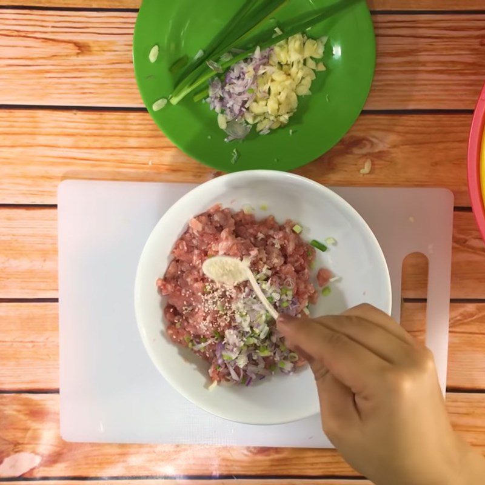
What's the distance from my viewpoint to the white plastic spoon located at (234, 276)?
67.1 cm
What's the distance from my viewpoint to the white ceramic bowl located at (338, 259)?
71.3 cm
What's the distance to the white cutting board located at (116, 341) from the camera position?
72.5 cm
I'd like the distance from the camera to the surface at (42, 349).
73.2 cm
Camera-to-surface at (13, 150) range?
71.9 cm
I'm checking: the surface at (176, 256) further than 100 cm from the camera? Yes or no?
no
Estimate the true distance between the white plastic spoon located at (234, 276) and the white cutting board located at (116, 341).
13.7 cm
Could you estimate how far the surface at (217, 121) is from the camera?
69.9 cm
